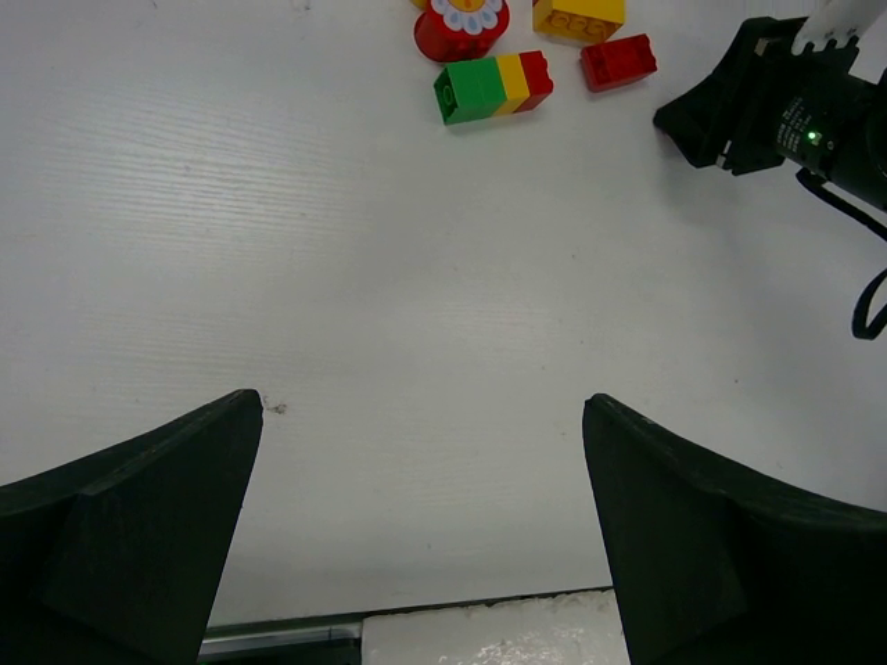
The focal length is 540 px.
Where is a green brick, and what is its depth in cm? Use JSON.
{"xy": [469, 89], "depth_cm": 36.9}
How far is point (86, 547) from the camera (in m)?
0.076
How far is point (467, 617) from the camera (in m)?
0.389
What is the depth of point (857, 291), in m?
0.525
